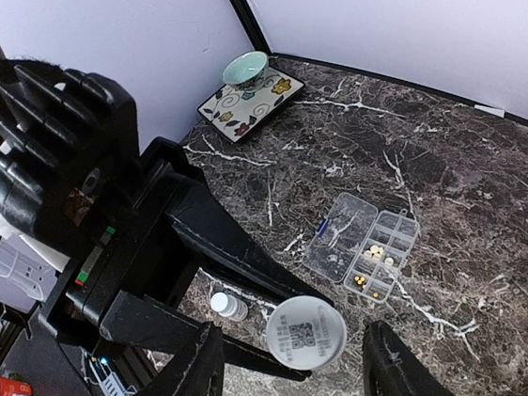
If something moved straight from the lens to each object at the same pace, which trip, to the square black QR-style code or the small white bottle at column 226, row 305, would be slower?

the small white bottle

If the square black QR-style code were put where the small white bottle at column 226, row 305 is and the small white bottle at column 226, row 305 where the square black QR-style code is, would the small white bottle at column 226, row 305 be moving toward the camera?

yes

